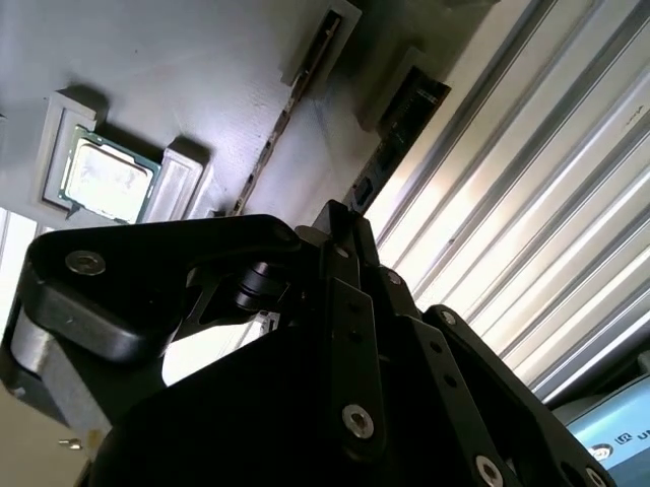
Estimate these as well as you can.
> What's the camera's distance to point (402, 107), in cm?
Roughly 14.5cm.
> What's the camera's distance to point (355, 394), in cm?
Roughly 6.6cm.
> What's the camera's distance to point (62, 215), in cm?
Roughly 18.7cm.
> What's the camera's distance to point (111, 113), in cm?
Roughly 17.4cm.
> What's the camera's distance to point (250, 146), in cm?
Roughly 18.4cm.
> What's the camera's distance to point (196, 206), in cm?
Roughly 19.5cm.
